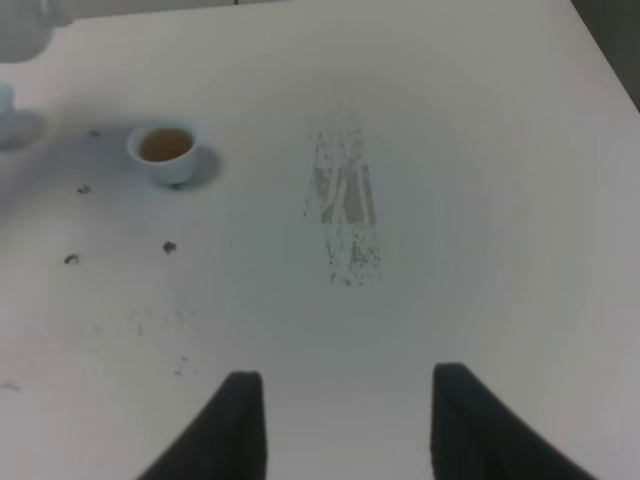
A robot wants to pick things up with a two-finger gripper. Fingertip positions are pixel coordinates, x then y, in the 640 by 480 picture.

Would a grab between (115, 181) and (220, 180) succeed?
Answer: Yes

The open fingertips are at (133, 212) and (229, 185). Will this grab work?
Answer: No

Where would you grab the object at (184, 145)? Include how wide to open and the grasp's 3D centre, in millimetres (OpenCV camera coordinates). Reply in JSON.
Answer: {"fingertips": [[124, 178], [217, 153]], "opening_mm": 78, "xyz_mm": [-127, -64, 512]}

